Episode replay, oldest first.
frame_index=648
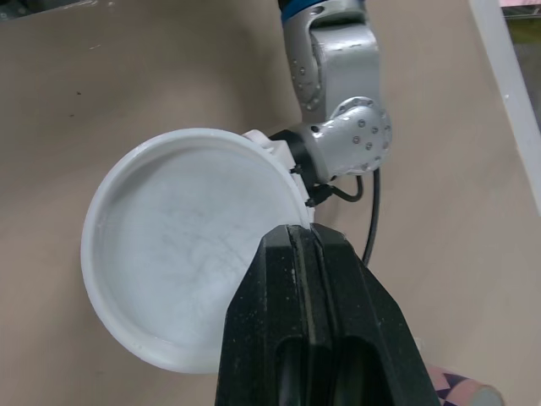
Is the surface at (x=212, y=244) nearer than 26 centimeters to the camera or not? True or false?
True.
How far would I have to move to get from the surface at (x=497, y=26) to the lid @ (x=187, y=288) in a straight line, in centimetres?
66.1
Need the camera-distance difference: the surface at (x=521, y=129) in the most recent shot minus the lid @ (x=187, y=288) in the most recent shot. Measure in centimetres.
47.1
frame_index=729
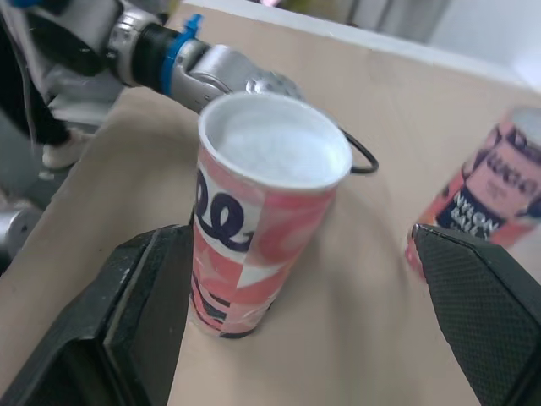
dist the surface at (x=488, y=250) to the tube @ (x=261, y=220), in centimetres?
8.3
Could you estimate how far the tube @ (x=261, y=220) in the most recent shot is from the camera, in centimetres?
13.8
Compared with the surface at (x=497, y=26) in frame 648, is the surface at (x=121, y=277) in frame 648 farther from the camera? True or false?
False.
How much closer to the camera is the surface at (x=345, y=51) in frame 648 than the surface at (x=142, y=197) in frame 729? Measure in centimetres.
6.8
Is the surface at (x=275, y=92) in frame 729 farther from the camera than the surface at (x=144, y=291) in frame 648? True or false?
True.
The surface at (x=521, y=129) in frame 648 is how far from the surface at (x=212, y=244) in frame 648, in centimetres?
66.8
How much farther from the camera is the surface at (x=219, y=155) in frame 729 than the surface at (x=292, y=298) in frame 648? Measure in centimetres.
6.5
